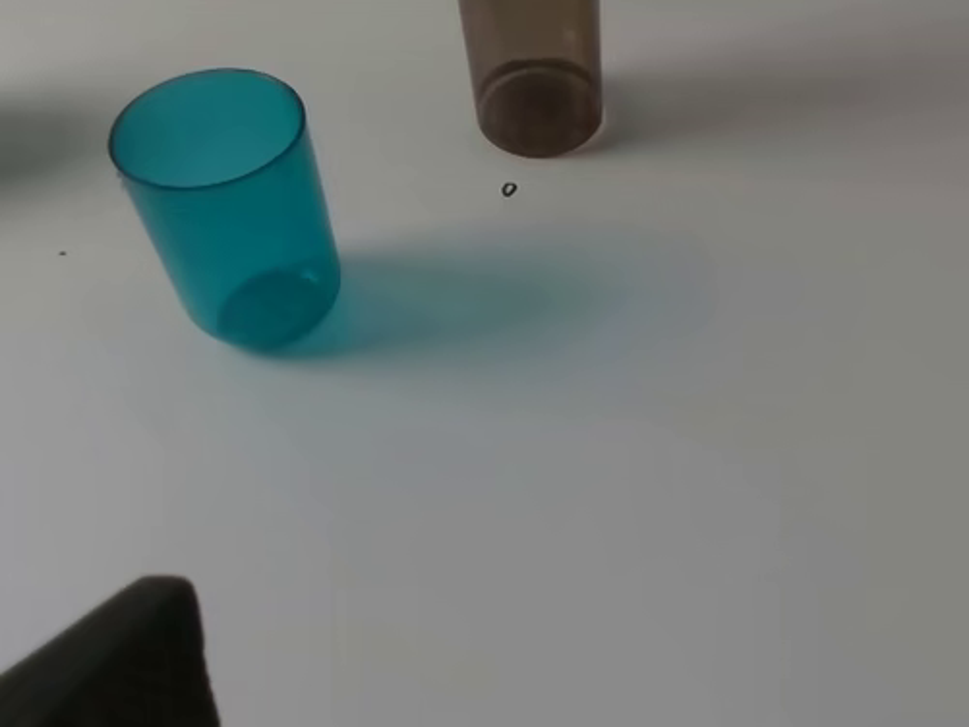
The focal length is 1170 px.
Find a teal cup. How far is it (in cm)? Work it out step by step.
Position in the image: (227, 205)
Endpoints: (180, 76), (305, 333)
Size in the image = √((305 - 180)² + (333 - 76)²) = 286 px
Actual size ≈ 11.1 cm
Distance from the camera = focal length · actual size / size in the image = 1170 · 11.1 / 286 = 45.4 cm
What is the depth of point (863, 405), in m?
0.47
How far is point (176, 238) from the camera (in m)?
0.43
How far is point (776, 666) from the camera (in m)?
0.39
